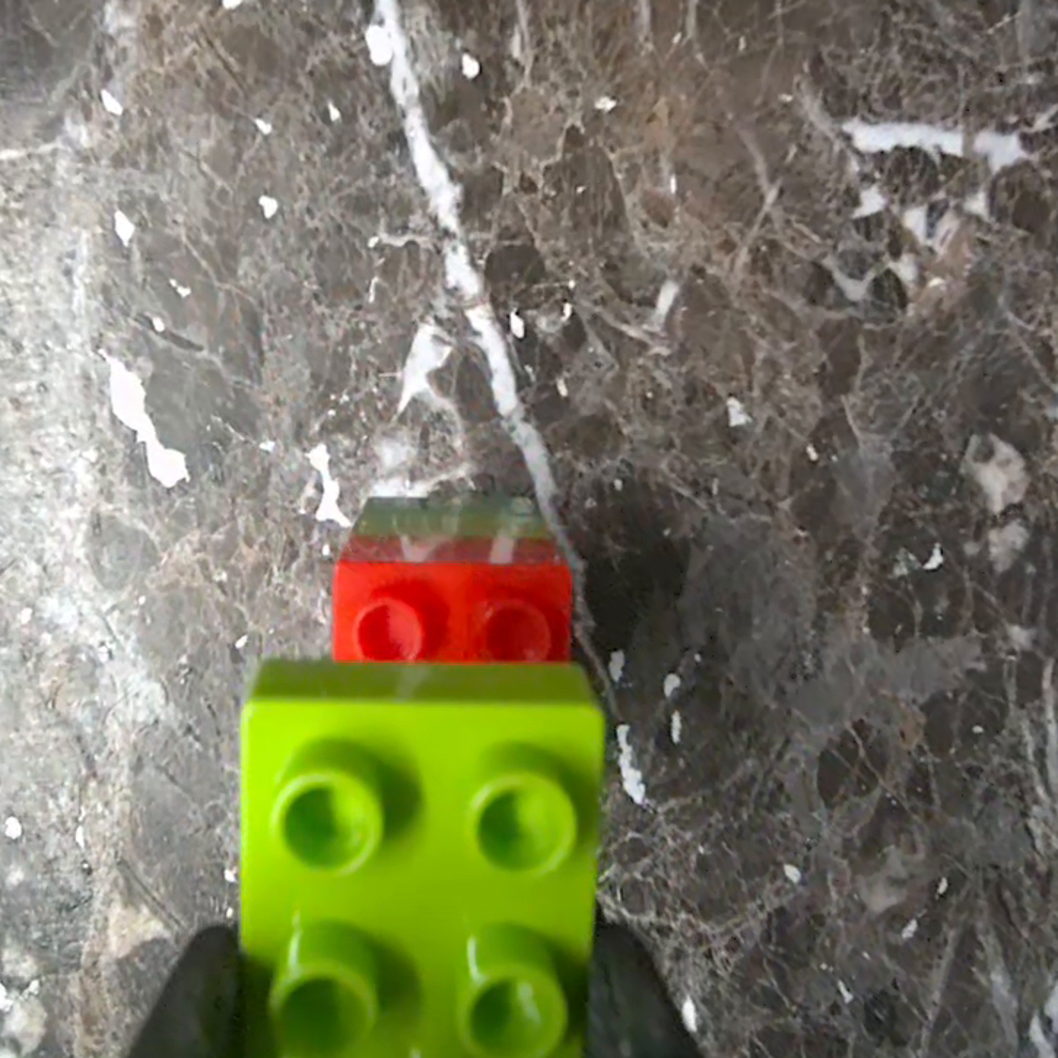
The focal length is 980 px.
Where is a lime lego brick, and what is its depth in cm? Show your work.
Position in the image: (419, 777)
Opposite edges: (244, 957), (587, 961)
Span in pixels = sqrt((587 - 244)^2 + (961 - 957)^2) = 343 px
True span ≈ 2.9 cm
Distance = focal length * true span / span in pixels = 980 * 2.9 / 343 = 8.3 cm
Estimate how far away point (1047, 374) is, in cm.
21.7
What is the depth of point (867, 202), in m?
0.217
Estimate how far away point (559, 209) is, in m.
0.220
